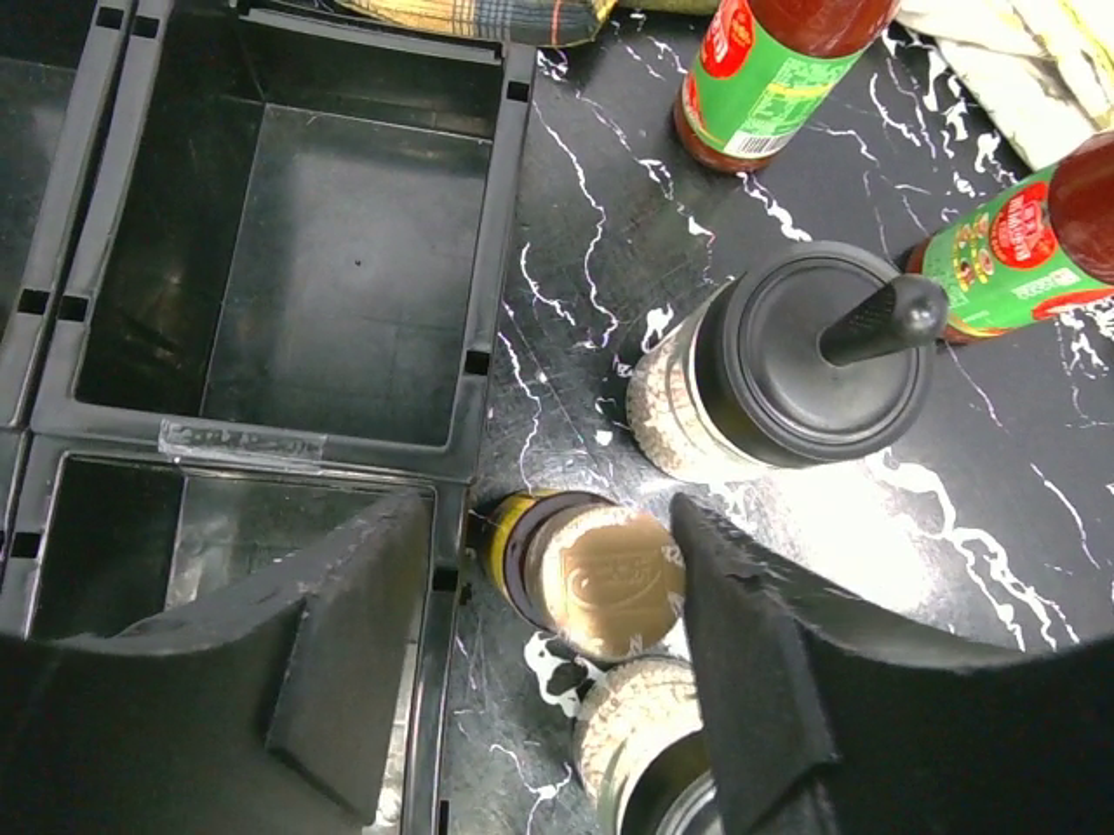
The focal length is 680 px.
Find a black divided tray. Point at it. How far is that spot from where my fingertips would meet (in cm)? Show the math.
Where the fingertips would meet: pixel (550, 512), depth ≈ 14.9 cm
Black divided tray: pixel (281, 303), depth ≈ 27.0 cm
Ahead = object depth − fingertip depth = 27.0 − 14.9 = 12.1 cm
Right of the fingertips ≈ -10.9 cm
Down from the fingertips ≈ -6.7 cm
Total distance = √(ahead² + right² + down²) = √(12.1² + (-10.9)² + (-6.7)²) = 17.6 cm
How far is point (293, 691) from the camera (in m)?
0.071
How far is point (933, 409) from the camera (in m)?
0.303
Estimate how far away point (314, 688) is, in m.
0.076
